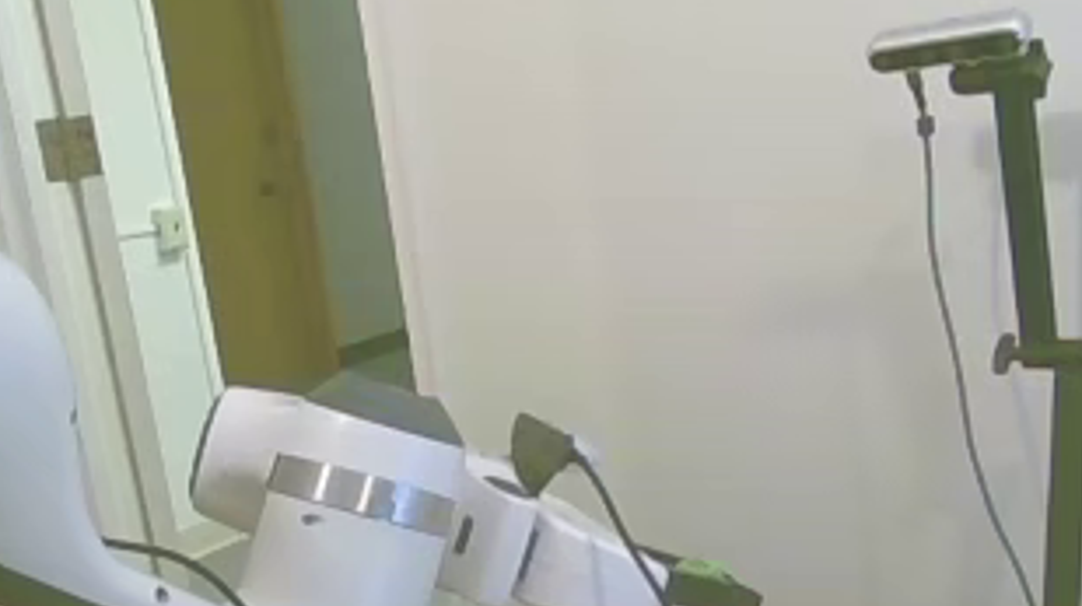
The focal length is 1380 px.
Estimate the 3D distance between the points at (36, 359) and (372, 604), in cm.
20.9
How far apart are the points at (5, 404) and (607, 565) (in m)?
0.337
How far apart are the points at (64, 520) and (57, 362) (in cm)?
6.6
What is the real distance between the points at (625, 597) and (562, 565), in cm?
3.9
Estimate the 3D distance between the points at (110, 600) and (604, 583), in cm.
27.1
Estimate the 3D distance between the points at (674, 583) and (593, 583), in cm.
9.9
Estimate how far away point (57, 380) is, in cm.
55.2
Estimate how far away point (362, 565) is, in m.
0.671
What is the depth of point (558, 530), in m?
0.746
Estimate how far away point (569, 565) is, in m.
0.746
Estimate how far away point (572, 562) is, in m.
0.746
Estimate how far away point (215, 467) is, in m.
0.742
